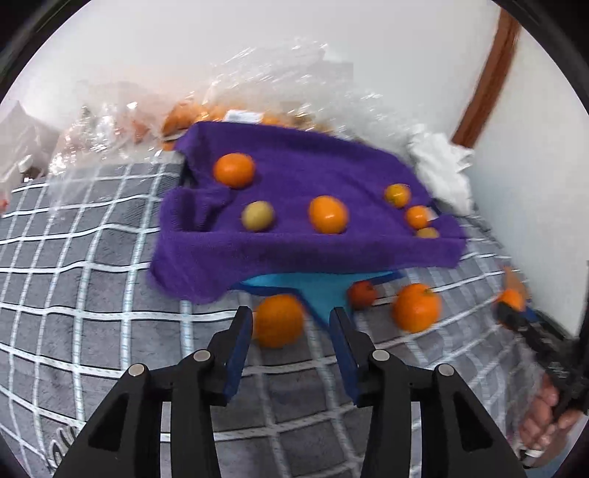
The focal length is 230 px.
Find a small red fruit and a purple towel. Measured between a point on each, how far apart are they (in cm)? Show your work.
Small red fruit: at (363, 294), depth ≈ 16.4 cm
Purple towel: at (294, 250), depth ≈ 15.6 cm
Offset across the image ≈ 6.2 cm
Depth offset = 16.4 − 15.6 = 0.8 cm
Straight-line distance = √(offset across the image² + depth offset²) = √(6.2² + 0.8²) = 6.3 cm
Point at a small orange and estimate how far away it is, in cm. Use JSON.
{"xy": [278, 320], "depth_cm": 12.4}
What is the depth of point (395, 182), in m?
0.329
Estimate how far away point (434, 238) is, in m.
0.205
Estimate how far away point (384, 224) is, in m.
0.248
